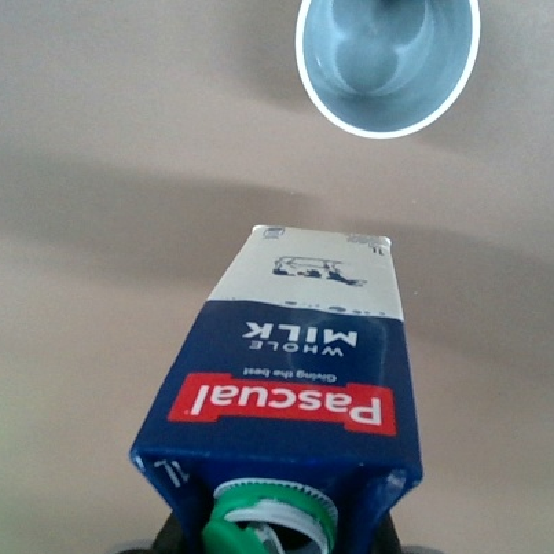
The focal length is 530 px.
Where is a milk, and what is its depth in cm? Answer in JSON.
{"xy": [293, 386], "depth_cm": 14.3}
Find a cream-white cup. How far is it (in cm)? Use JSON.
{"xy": [386, 55], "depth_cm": 32.1}
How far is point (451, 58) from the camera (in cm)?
26.5
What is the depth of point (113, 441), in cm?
50.2
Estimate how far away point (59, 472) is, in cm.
52.6
